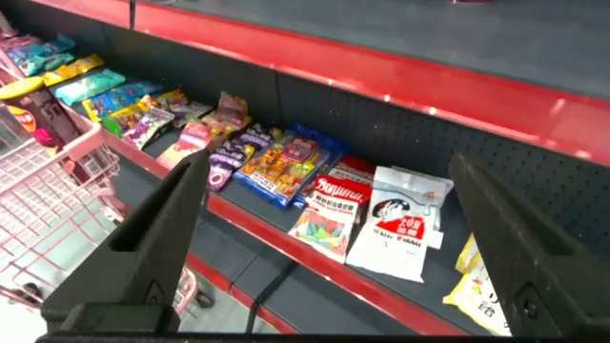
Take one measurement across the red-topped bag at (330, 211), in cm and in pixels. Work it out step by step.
Actual span: about 16.3 cm
Opposite edges: (316, 248), (343, 179)
Span in pixels = sqrt((343 - 316)^2 + (248 - 179)^2) = 74 px
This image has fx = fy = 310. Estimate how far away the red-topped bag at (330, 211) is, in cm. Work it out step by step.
Distance from the camera = focal length * actual span / span in pixels = 310 * 16.3 / 74 = 68.3 cm
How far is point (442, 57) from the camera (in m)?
0.268
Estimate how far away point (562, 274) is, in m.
0.072
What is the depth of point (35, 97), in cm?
52.1
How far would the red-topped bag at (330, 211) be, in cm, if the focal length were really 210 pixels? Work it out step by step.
Distance from the camera = focal length * actual span / span in pixels = 210 * 16.3 / 74 = 46.3 cm
